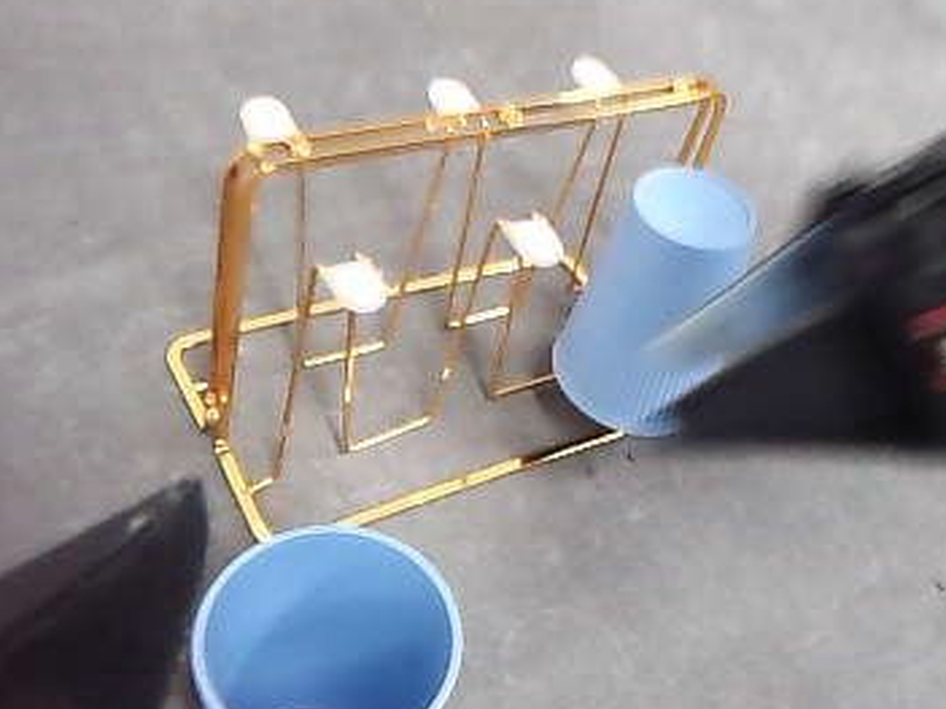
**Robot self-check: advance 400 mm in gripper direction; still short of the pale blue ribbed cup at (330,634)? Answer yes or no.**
no

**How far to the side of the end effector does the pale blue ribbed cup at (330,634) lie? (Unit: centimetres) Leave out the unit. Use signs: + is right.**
-10.4

